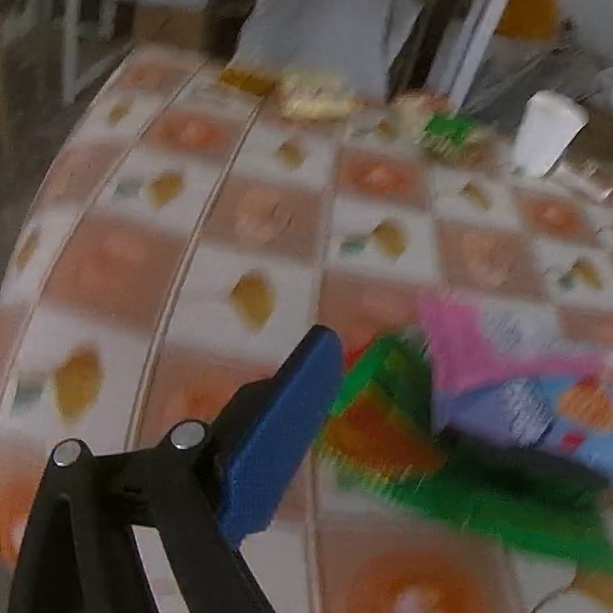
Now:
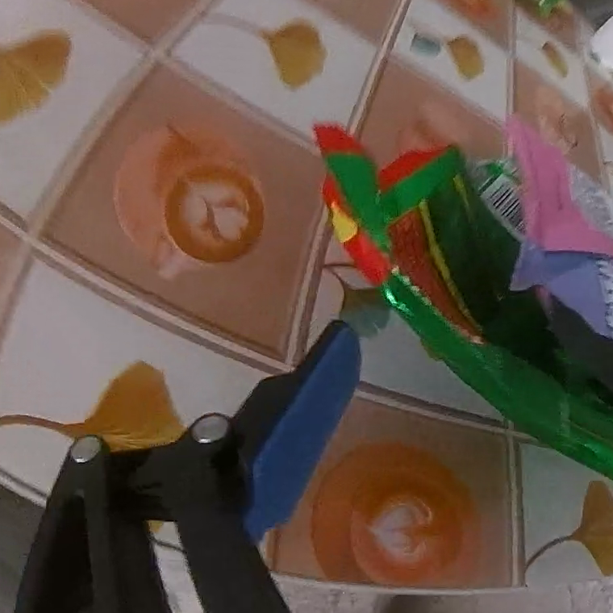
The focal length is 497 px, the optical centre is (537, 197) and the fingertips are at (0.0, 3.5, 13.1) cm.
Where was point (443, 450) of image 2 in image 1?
[435, 551]
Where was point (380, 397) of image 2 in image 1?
[376, 526]
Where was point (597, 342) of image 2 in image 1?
[506, 454]
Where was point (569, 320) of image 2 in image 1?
[481, 444]
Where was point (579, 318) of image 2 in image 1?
[485, 441]
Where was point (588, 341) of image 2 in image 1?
[499, 451]
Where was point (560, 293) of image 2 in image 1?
[466, 427]
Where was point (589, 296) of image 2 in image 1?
[493, 420]
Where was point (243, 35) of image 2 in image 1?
[209, 305]
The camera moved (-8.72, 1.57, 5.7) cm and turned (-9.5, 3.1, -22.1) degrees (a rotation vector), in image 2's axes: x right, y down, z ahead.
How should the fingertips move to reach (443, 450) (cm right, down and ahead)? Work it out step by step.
Same point in image 1: (435, 551)
Lens distortion: too large to triangulate
Depth by eye ≈ 17.2 cm
Right of the camera ≈ -3.6 cm
Down from the camera ≈ 9.8 cm
From the fingertips = (right, down, depth) - fingertips = (-3.6, 9.8, 17.2) - (0.0, 3.5, 13.1) = (-3.6, 6.3, 4.1) cm
Between the fingers? no
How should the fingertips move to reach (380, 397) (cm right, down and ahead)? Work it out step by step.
Same point in image 1: (376, 526)
Lens distortion: too large to triangulate
Depth by eye ≈ 16.7 cm
Right of the camera ≈ -5.8 cm
Down from the camera ≈ 7.4 cm
From the fingertips = (right, down, depth) - fingertips = (-5.8, 7.4, 16.7) - (0.0, 3.5, 13.1) = (-5.8, 3.9, 3.6) cm
Between the fingers? no
